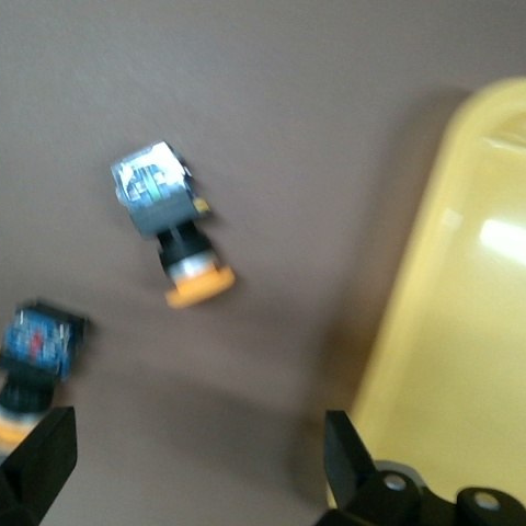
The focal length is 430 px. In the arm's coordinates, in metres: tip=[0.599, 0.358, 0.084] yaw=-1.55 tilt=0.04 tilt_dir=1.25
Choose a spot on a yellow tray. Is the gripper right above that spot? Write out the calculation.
Yellow tray: pixel (468, 397)
Spot straight below the gripper: (217, 348)
Gap right in the image: about 0.150 m
Gap up in the image: about -0.031 m
Image right, in the arm's axes = (cos(yaw), sin(yaw)) = (cos(-1.55), sin(-1.55)) = (0.021, -1.000)
Image up, in the arm's axes = (-sin(yaw), cos(yaw)) = (1.000, 0.021)
Move = gap right * image right + gap up * image up = 0.150 * (0.021, -1.000) + (-0.031) * (1.000, 0.021) = (-0.028, -0.151) m
Goal = tip + move = (0.599, 0.358) + (-0.028, -0.151) = (0.571, 0.207) m
Length of the move = sqrt((-0.028)^2 + (-0.151)^2) = 0.154 m
Lined up (within 0.02 m)? 0.154 >= 0.02, so no
